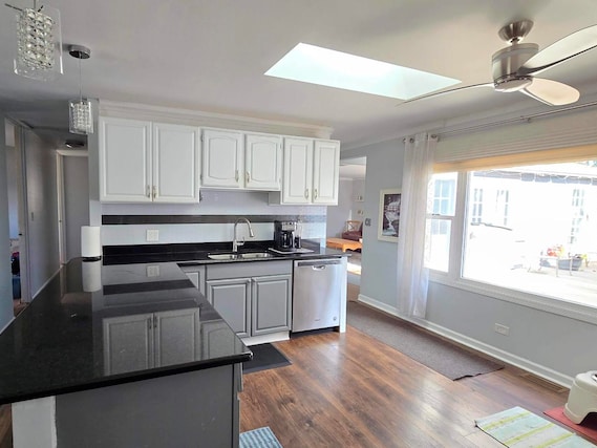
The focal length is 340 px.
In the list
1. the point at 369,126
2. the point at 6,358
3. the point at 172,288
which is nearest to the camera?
the point at 6,358

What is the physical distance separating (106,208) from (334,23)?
2.66 metres

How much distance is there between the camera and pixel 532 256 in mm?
3253

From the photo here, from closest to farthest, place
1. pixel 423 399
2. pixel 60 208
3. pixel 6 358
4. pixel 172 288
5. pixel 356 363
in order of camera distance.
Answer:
pixel 6 358 → pixel 172 288 → pixel 423 399 → pixel 356 363 → pixel 60 208

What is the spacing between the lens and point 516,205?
3.38 meters

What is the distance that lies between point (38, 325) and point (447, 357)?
128 inches

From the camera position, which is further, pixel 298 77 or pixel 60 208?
pixel 60 208

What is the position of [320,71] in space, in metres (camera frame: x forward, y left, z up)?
(2.65, -0.17, 1.17)

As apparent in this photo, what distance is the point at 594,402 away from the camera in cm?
228

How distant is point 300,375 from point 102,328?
1924 millimetres

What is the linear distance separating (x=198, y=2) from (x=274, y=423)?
2428 mm

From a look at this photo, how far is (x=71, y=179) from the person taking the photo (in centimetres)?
646

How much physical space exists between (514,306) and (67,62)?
4.07 meters

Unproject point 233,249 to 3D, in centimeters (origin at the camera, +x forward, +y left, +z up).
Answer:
(376, 72, -28)

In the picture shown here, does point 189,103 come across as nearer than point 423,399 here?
No

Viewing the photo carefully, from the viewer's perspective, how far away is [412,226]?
3994 mm

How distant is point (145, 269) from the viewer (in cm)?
248

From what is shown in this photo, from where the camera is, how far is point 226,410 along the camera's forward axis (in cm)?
119

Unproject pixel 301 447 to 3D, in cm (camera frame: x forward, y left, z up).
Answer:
(201, -2, -131)

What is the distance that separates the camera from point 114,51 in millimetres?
2097

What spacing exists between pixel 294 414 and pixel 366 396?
0.60m

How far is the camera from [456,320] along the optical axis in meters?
3.71

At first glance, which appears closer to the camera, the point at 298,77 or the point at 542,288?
the point at 298,77
